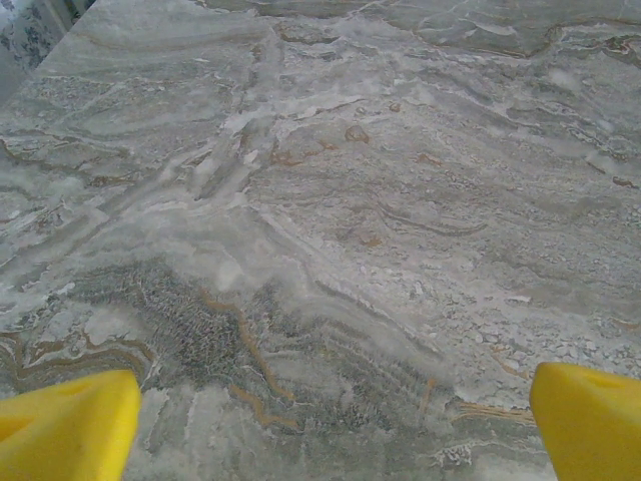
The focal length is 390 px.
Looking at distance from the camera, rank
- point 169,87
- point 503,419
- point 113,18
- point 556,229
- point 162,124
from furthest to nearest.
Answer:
1. point 113,18
2. point 169,87
3. point 162,124
4. point 556,229
5. point 503,419

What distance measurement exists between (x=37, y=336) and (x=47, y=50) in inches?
13.36

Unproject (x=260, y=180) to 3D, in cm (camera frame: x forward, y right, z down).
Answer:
(20.8, -3.4, -3.2)

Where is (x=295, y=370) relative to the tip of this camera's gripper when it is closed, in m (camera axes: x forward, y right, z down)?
(0.057, -0.013, 0.014)

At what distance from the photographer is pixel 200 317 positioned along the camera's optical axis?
0.164m

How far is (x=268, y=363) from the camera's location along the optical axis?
0.152 metres

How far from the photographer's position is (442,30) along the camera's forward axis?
11.36 inches

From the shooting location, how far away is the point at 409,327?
0.157m

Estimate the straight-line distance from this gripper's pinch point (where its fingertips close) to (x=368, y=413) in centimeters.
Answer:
5.5

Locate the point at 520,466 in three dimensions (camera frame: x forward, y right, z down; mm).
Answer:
(128, 64, 74)

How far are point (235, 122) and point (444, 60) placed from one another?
14.7 centimetres

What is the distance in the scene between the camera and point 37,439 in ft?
0.210

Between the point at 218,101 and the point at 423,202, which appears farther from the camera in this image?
the point at 218,101

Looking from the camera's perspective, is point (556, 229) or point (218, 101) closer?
point (556, 229)

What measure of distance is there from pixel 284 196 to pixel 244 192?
0.021 meters

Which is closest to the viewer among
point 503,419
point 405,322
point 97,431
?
point 97,431

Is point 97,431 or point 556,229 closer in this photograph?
point 97,431

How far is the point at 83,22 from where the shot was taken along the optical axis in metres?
0.325

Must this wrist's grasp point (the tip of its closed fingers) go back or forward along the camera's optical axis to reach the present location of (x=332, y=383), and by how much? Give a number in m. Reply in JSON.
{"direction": "forward", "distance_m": 0.053}

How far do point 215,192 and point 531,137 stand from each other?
0.175 meters

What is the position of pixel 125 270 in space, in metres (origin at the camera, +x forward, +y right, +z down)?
(0.180, -0.092, 0.013)

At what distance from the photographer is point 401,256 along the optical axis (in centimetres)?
17.7

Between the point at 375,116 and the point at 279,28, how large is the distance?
130mm

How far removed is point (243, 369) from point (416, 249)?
0.090 m

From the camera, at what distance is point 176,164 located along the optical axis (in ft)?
0.717

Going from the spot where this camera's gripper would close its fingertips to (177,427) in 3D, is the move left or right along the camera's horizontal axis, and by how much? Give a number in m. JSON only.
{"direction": "left", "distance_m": 0.054}

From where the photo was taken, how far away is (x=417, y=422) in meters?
0.137
